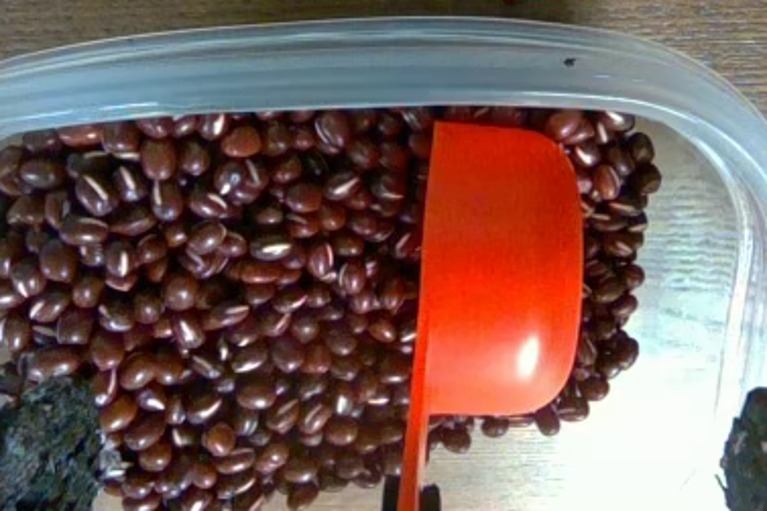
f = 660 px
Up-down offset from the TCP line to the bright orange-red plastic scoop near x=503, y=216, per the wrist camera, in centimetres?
up by 1.7 centimetres

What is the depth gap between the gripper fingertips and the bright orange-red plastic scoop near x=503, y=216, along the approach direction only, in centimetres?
about 2.9 centimetres

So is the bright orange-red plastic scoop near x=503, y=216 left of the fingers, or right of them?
right

